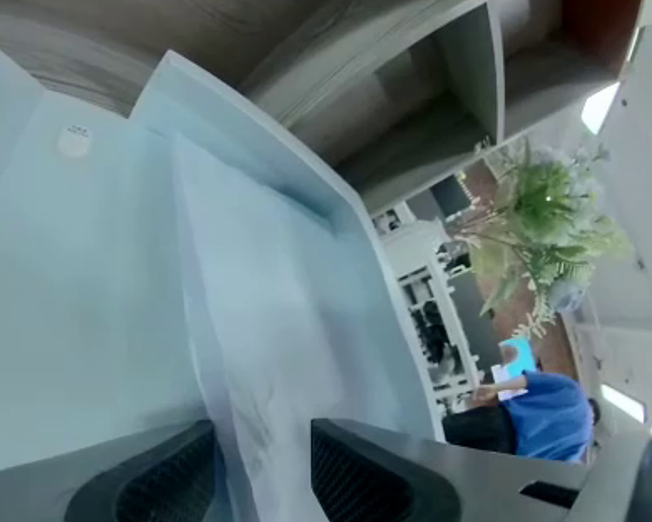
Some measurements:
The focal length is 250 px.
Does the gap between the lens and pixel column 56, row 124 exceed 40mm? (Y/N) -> Y
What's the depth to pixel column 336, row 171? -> It's 503mm away.
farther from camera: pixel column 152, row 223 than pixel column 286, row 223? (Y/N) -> N
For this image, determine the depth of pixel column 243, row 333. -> Looks like 108mm.
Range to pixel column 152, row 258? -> About 101mm.
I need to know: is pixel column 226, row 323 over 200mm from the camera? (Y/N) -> N
